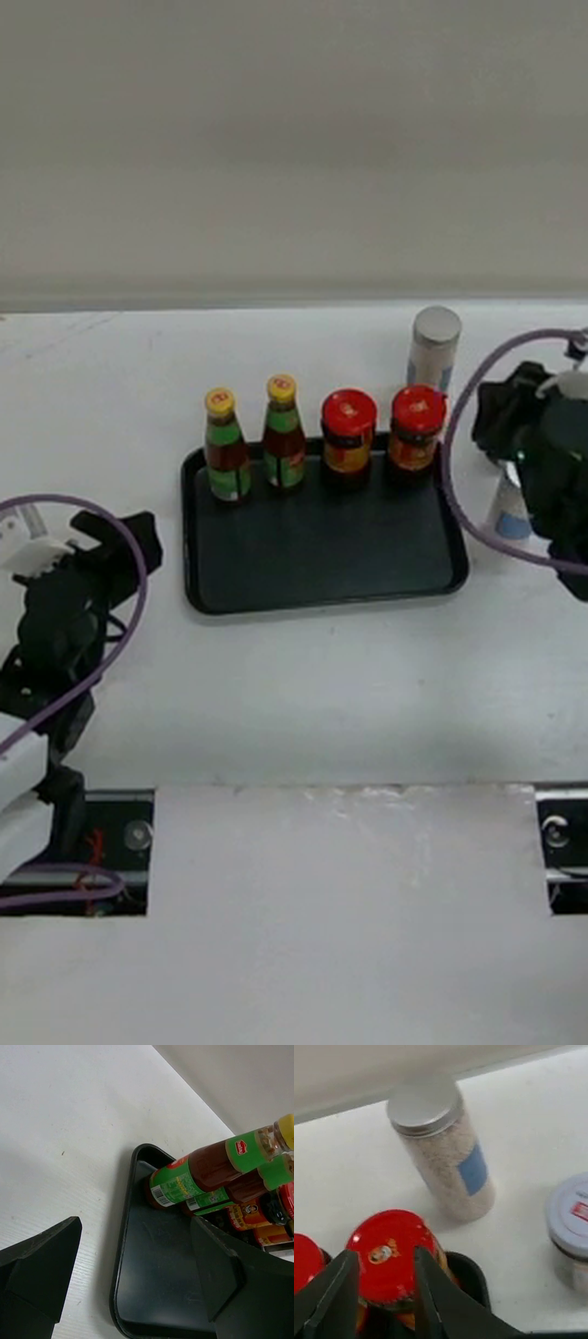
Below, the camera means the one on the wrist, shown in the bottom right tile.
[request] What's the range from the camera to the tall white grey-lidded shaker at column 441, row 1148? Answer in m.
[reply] Around 0.343 m.
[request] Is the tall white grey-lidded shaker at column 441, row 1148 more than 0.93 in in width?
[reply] yep
